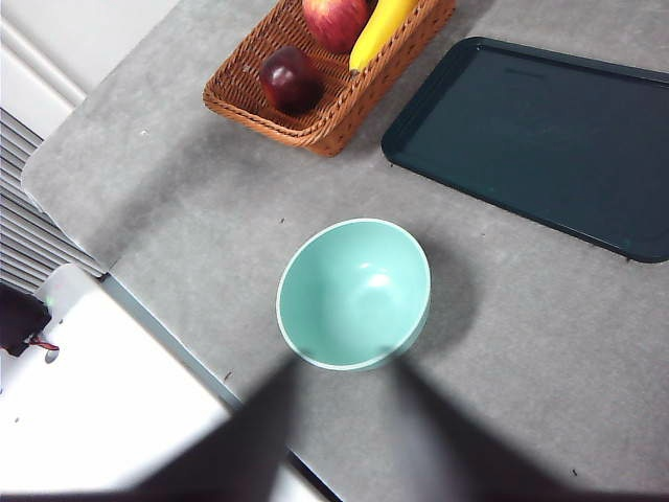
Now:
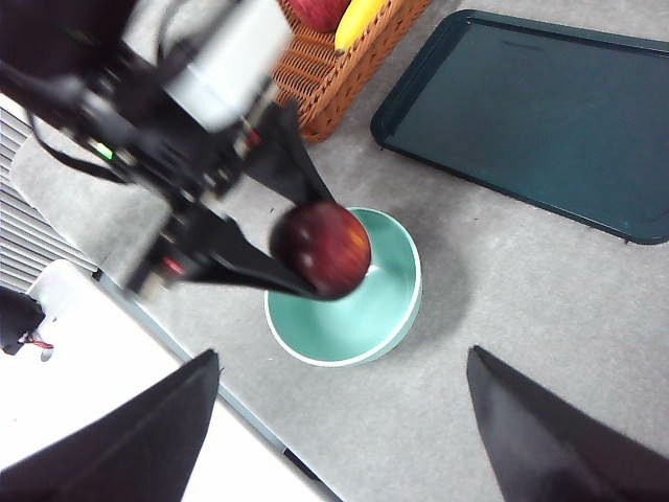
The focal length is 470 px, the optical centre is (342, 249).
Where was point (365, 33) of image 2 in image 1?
[379, 55]
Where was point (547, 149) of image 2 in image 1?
[552, 169]
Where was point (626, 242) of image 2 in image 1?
[628, 259]
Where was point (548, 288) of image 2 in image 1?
[552, 302]
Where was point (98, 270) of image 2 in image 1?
[106, 275]
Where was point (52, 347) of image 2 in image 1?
[58, 349]
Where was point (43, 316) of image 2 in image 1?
[49, 318]
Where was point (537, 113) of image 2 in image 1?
[543, 136]
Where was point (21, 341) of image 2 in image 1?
[26, 342]
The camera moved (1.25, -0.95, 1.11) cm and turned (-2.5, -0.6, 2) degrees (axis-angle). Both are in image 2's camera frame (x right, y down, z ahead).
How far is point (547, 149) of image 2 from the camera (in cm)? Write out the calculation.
Same point in image 1: (552, 169)
Lens distortion: small
Without the rotation = (552, 169) rotated by (2.5, 0.6, -2) degrees = (556, 140)
Parallax in x = 556 - 547 = 9 px, too small to triangulate
Depth ~ 36.9 cm
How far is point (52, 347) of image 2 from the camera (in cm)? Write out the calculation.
Same point in image 1: (58, 349)
Lens distortion: small
Without the rotation = (58, 349) rotated by (2.5, 0.6, -2) degrees = (70, 337)
Parallax in x = 70 - 52 = 18 px
Pixels from centre = 70 - 342 = -272 px
Depth = (focal length * move right - pixels from centre * move ahead) / parallax = (470 * 1.25 - (-272) * 1.11) / 18 = (587.5 - (-301.92)) / 18 = 889.42 / 18 = 49.4 cm
